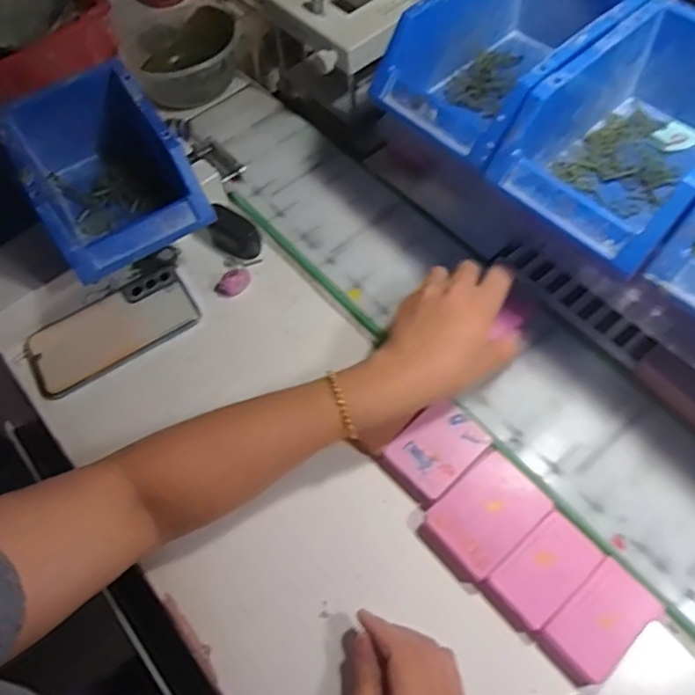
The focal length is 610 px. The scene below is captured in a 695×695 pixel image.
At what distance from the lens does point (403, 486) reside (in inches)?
18.12

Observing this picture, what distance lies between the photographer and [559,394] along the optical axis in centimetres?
47.9

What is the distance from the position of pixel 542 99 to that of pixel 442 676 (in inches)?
14.43

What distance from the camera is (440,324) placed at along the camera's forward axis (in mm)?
435

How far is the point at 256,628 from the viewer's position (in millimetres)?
422

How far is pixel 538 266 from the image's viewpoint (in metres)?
0.552

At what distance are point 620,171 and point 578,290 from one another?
0.386 ft

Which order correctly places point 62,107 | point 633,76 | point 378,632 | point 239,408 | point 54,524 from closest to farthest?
point 54,524
point 378,632
point 239,408
point 633,76
point 62,107

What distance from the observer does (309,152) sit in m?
0.629

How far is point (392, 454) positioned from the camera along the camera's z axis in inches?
18.04

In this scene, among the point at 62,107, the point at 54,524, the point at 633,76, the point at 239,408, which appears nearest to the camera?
the point at 54,524

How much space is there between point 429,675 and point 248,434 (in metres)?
0.184

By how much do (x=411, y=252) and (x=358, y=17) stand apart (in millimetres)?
227

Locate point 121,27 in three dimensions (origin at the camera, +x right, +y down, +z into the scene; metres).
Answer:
(-0.282, -0.400, 0.758)

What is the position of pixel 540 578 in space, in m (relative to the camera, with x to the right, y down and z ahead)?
(0.129, 0.155, 0.406)

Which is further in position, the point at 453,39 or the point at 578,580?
the point at 453,39

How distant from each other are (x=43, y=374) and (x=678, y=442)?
52.0 cm

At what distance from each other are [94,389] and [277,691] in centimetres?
28.7

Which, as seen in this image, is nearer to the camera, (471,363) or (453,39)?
(471,363)

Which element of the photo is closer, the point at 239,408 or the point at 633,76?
the point at 239,408

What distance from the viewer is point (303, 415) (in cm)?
41.2

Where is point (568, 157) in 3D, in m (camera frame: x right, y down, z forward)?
(0.170, -0.147, 0.466)

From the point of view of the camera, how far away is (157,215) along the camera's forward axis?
49.7 cm
